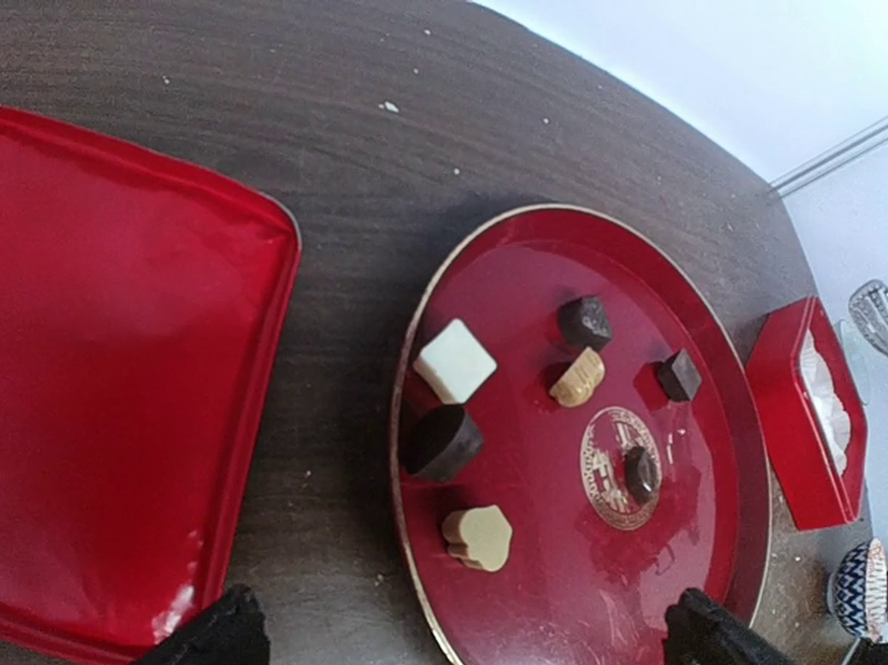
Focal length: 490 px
Is the red lid at [137, 272] neither left of the centre nor in the exact middle of the photo?
no

With the photo rotated by one half turn, is the white cube at [454, 363] to the left or right of the red lid at [137, 272]?
left

